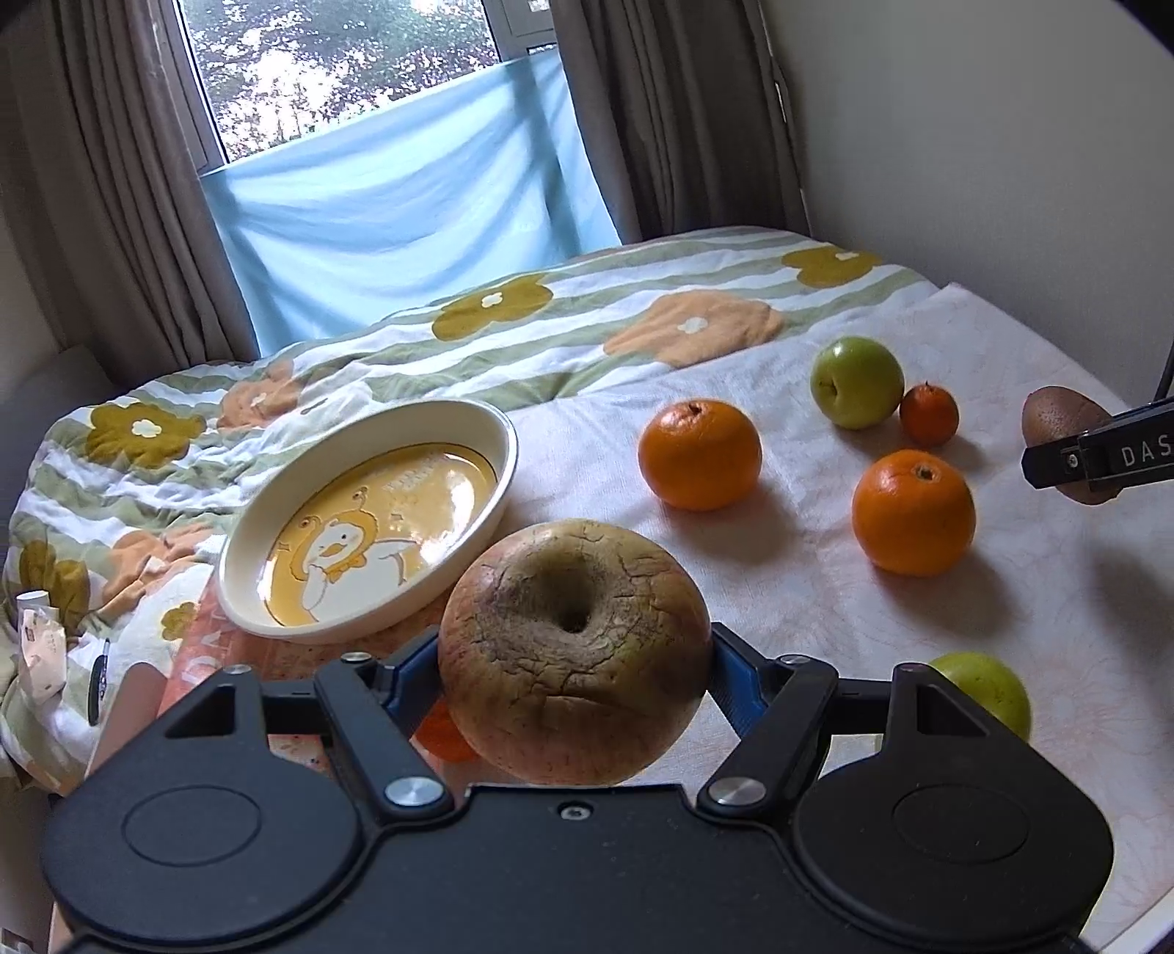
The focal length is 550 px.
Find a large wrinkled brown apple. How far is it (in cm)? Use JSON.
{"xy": [577, 650], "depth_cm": 11.2}
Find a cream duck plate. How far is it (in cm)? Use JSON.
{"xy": [367, 525], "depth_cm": 31.8}
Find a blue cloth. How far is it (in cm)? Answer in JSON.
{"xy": [411, 199], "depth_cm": 132.0}
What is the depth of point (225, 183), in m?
1.135
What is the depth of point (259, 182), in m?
1.170
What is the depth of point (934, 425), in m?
0.250
